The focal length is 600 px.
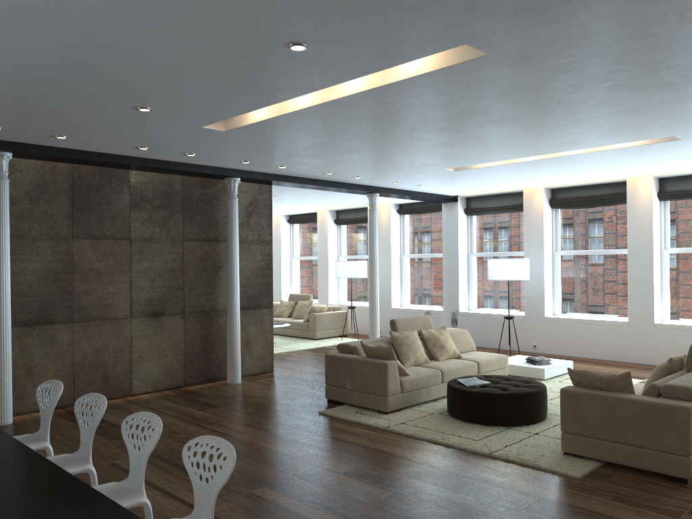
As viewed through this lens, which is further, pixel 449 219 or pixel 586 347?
pixel 449 219

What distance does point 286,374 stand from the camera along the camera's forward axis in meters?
9.06

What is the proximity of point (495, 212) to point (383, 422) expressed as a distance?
21.8 feet

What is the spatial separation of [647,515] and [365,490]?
6.21 feet

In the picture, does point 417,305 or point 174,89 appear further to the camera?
point 417,305

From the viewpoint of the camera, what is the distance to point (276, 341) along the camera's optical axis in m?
12.8

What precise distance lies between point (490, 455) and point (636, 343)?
569 cm

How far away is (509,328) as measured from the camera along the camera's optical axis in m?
10.3

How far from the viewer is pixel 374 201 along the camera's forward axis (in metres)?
10.5

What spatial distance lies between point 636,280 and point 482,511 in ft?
22.7

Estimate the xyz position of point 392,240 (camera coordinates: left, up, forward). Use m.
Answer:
(-1.03, 0.41, 13.38)

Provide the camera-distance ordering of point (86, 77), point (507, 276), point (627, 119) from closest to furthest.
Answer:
point (86, 77), point (627, 119), point (507, 276)

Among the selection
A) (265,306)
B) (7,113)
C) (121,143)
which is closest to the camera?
(7,113)

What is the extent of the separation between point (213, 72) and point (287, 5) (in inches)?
48.1

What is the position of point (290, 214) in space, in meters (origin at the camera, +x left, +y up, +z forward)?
(1.49, 1.20, 16.04)

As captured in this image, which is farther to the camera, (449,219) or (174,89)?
(449,219)

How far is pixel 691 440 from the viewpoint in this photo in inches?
175

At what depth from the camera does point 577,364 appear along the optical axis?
9.67 m

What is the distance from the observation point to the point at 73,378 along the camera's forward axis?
23.5ft

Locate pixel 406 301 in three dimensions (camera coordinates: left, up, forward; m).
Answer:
(-1.36, -0.93, 13.47)

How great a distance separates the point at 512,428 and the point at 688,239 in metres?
5.51

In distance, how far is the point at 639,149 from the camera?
717cm

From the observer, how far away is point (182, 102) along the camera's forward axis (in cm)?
487
